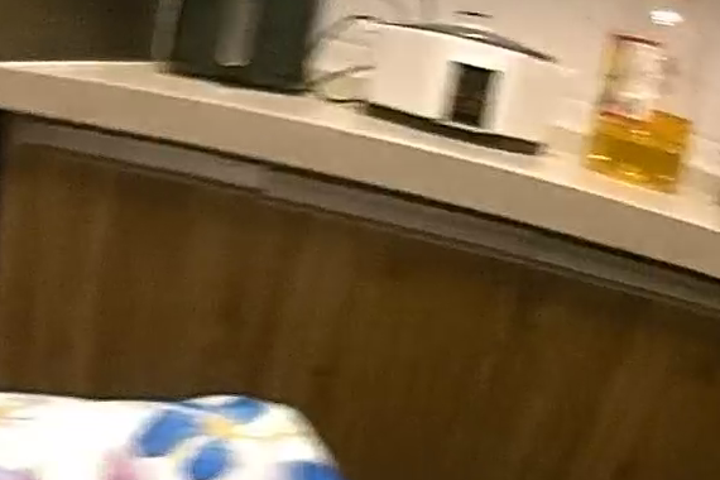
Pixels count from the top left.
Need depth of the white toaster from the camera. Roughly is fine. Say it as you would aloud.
nine hundred forty-four millimetres
